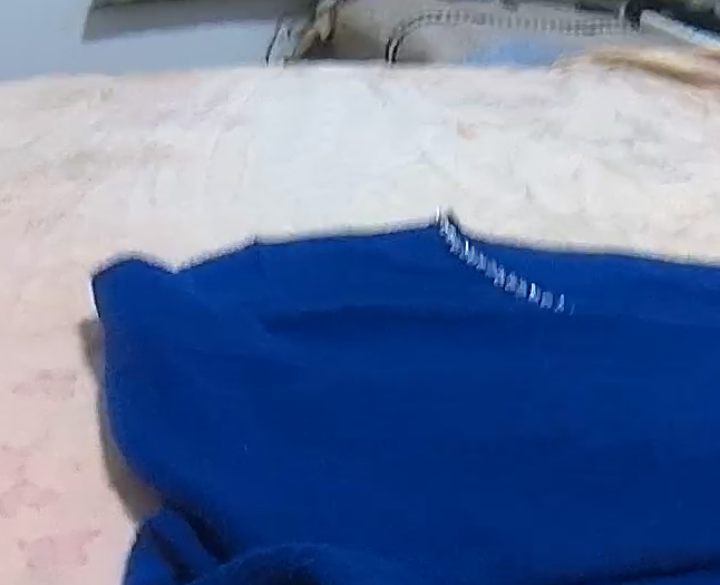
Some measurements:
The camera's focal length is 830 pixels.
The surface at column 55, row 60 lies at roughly 135.7 cm from the camera.
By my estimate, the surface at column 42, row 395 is 28.1 cm from the camera.
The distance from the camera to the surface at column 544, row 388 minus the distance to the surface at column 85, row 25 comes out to -107.4 cm.
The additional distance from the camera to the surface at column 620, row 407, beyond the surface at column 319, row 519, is 5.3 cm.
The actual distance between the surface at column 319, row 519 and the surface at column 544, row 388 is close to 9.8 cm.
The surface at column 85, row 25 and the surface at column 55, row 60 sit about 8.0 cm from each other.
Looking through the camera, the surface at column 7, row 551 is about 21.3 cm away.
